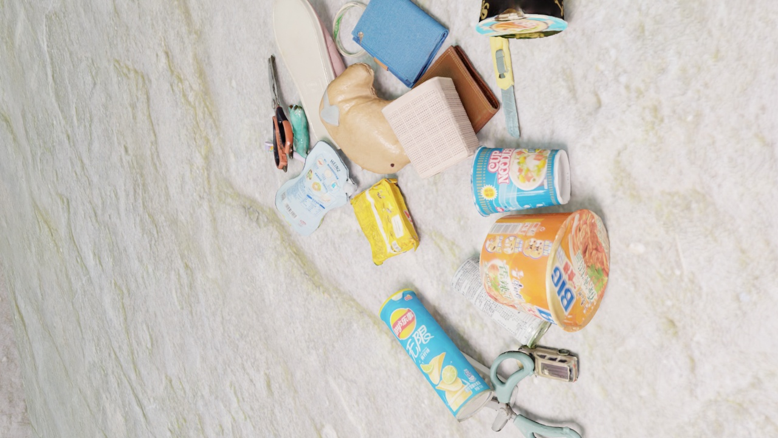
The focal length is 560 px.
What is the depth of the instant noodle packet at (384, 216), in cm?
91.9
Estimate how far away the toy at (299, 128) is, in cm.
101.1
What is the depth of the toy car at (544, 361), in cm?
79.0
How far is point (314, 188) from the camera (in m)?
0.985
